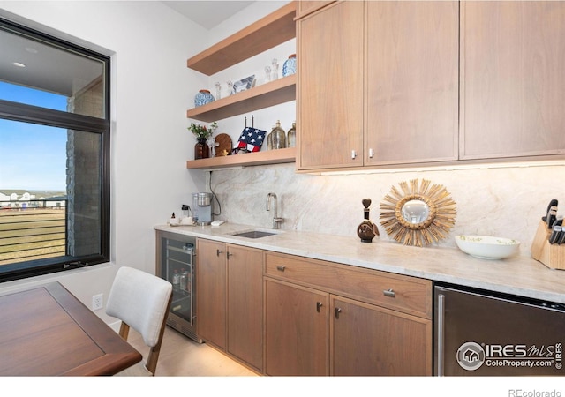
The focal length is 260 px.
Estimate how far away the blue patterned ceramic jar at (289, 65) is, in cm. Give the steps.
Edges: (289, 55), (289, 75)
Physical span: about 17.0 cm
Apparent span = 75 - 55 = 20 px
Distance = focal length * physical span / apparent span = 260 * 17.0 / 20 = 221.0 cm
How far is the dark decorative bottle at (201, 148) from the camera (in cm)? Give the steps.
Edges: (202, 137), (202, 159)
Physical span: about 24.4 cm
Apparent span = 159 - 137 = 22 px
Distance = focal length * physical span / apparent span = 260 * 24.4 / 22 = 288.4 cm
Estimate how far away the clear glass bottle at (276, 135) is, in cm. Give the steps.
Edges: (277, 120), (277, 149)
Physical span: about 25.5 cm
Apparent span = 149 - 120 = 29 px
Distance = focal length * physical span / apparent span = 260 * 25.5 / 29 = 228.6 cm
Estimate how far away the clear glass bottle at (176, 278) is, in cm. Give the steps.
Edges: (176, 269), (176, 288)
Physical span: about 17.9 cm
Apparent span = 288 - 269 = 19 px
Distance = focal length * physical span / apparent span = 260 * 17.9 / 19 = 244.9 cm
